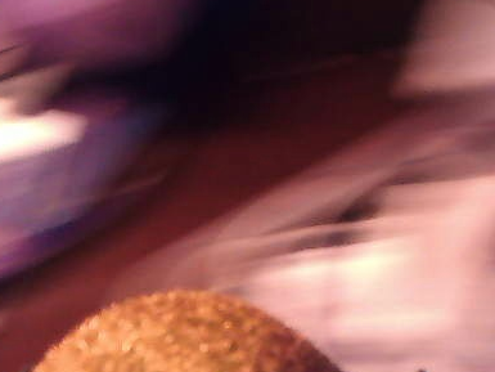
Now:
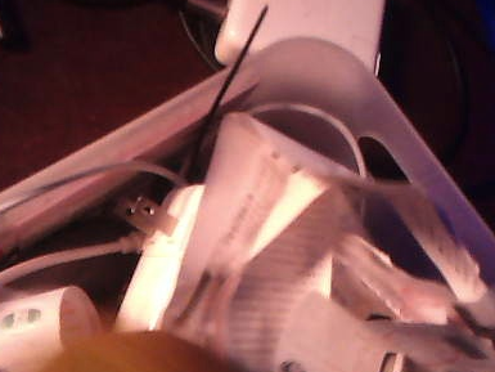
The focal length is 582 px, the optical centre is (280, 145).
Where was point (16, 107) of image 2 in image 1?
[301, 119]
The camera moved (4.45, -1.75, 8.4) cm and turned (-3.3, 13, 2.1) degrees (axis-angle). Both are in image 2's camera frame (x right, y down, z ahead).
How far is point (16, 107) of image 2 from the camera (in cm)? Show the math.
In image 1: (301, 119)
Lens distortion: small
Corrected for the turn = (301, 119) rotated by (3.3, -13, -2.1) degrees = (166, 86)
Disparity in x = 166 - 16 = 150 px
Pixels from centre = 166 - 280 = -114 px
Depth = (focal length * move right - pixels from centre * move ahead) / disparity = (582 * 4.45 - (-114) * 8.4) / 150 = (2589.9 - (-957.6)) / 150 = 3547.5 / 150 = 23.6 cm
